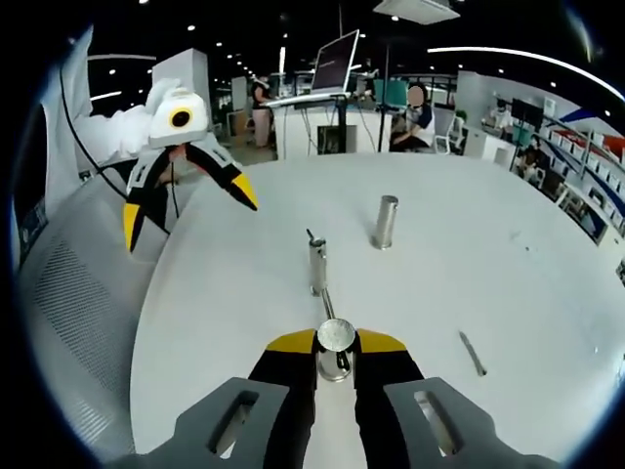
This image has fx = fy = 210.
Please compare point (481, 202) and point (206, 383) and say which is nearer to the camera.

The nearer one is point (206, 383).

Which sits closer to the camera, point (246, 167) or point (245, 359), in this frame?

Point (245, 359) is nearer.

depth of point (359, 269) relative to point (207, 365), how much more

The gap is 91 mm.

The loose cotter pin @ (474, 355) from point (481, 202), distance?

About 360 mm.

